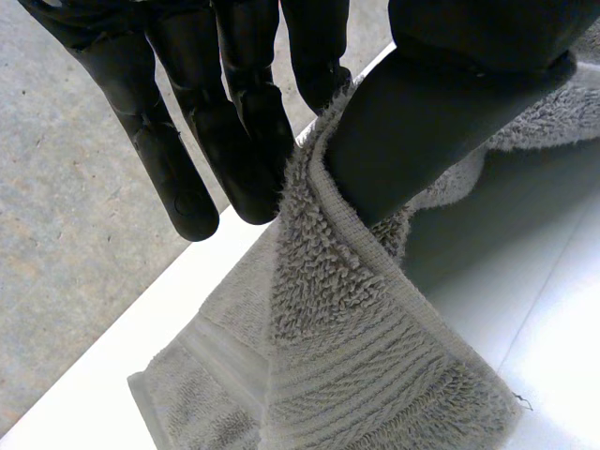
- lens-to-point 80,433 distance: 41 cm
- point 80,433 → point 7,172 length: 36 cm
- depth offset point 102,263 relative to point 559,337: 41 cm
